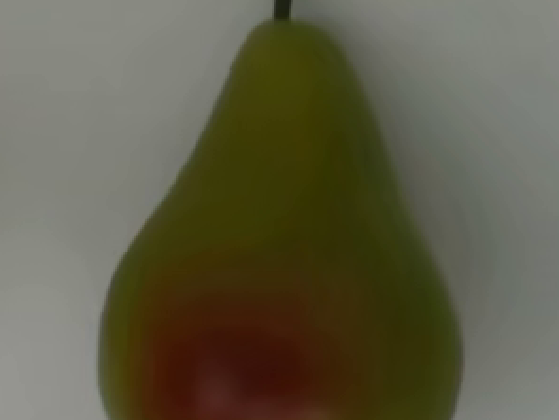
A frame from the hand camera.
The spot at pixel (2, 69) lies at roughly 26.5 centimetres from the camera.
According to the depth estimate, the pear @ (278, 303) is 19.8 centimetres from the camera.
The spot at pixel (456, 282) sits 26.0 centimetres from the camera.
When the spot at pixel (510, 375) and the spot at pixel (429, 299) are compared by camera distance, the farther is the spot at pixel (510, 375).
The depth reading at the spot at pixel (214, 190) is 21.5 centimetres.
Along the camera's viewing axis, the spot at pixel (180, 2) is 26.1 centimetres out.
